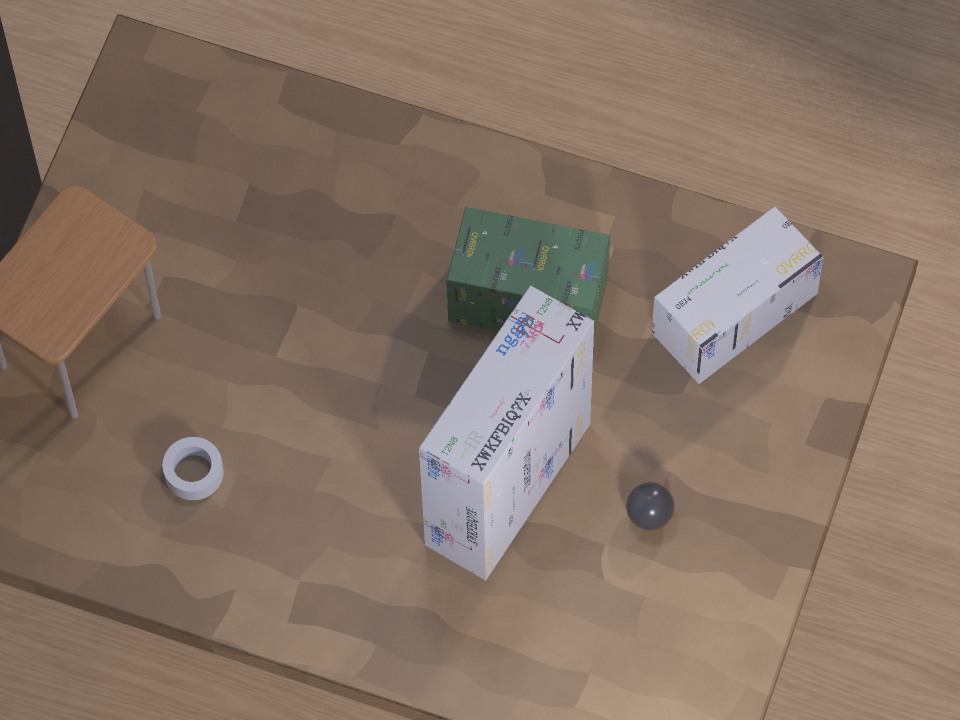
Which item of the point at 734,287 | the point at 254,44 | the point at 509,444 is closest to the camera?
the point at 509,444

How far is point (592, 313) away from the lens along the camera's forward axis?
10.489 ft

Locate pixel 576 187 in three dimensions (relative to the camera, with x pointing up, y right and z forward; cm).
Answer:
(14.8, 8.3, 332.6)

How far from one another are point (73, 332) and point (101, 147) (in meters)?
0.273

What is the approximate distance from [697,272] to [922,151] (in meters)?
0.882

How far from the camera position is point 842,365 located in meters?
3.255

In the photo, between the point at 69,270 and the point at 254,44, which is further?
the point at 254,44

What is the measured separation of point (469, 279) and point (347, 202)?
0.571ft

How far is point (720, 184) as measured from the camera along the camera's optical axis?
13.193 ft

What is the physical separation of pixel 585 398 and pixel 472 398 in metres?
0.171

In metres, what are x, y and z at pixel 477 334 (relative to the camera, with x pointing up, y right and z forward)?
(0.022, -0.002, 3.270)

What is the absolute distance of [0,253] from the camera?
3.751 m

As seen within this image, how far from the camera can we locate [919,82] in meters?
4.068

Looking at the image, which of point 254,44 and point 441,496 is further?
point 254,44

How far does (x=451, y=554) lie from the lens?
10.406 feet

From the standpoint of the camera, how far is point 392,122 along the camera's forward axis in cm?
335.4

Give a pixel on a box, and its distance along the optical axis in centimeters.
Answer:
(507, 432), 300.8 centimeters

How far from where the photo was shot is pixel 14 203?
147.42 inches
